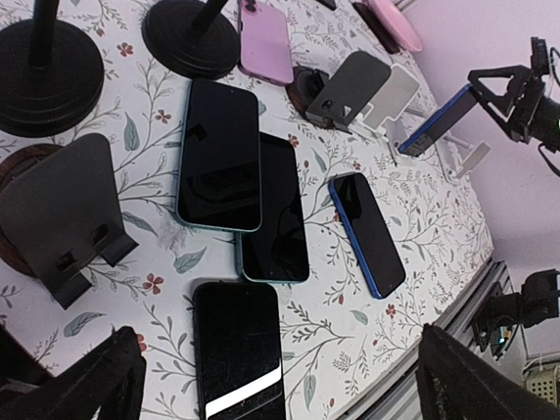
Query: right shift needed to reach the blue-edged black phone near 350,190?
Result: Yes.
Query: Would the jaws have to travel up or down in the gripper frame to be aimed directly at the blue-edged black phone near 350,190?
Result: Down.
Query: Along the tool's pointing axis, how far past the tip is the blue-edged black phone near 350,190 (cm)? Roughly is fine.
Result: 28 cm.
